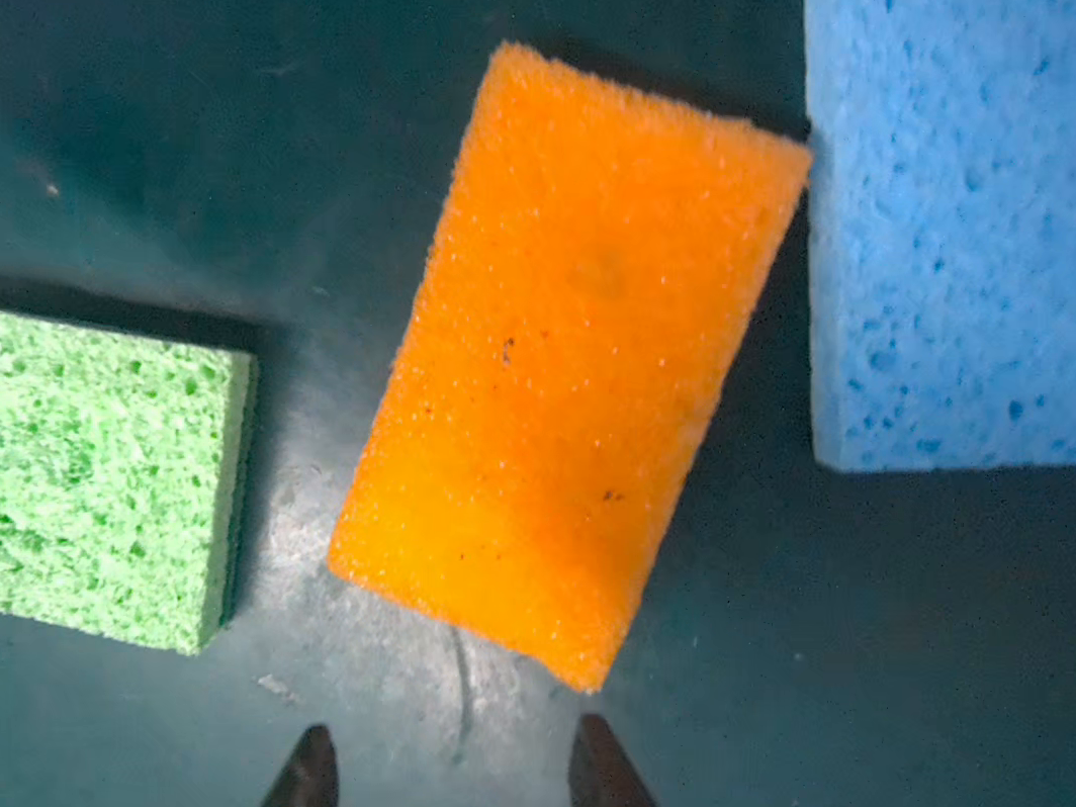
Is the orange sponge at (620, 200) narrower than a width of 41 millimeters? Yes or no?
No.
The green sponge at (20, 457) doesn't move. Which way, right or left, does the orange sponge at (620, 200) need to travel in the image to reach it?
Left.
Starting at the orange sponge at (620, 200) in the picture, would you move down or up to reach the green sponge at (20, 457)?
Down.
